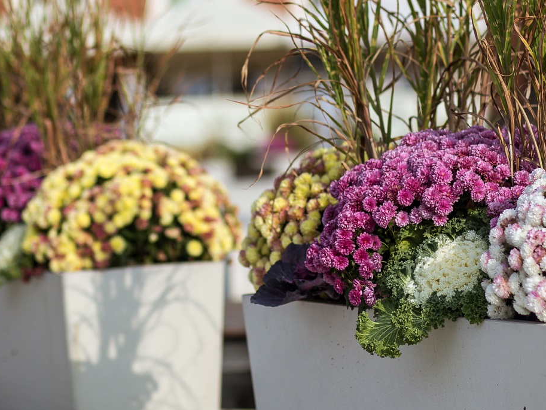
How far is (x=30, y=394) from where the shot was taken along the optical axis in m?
4.50

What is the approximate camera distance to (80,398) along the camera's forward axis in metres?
4.25

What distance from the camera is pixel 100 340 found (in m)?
4.25

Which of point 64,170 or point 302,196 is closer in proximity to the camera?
point 302,196

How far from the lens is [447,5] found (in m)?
3.16

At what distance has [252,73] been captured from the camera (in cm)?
2444

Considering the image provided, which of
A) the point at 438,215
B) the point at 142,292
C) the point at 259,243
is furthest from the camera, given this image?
the point at 142,292

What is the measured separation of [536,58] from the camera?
115 inches

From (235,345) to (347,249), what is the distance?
331cm

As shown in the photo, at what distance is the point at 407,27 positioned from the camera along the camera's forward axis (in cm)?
343

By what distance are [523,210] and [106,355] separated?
193 cm

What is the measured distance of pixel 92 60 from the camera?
4.71 metres

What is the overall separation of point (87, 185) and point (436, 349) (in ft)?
5.69

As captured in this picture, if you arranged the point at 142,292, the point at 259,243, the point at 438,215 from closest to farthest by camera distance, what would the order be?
the point at 438,215 < the point at 259,243 < the point at 142,292

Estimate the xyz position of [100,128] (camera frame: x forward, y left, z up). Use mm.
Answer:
(4755, 641, 283)

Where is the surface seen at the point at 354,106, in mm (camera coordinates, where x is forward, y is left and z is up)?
(3475, -226, 270)

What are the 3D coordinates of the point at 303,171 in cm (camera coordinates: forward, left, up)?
(359, -9, 10)

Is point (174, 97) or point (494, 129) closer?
point (494, 129)

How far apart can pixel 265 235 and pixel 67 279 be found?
94 cm

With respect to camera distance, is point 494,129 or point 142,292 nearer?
point 494,129

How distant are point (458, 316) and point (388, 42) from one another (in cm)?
89

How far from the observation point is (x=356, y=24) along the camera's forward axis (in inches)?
131

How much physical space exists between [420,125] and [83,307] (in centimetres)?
133
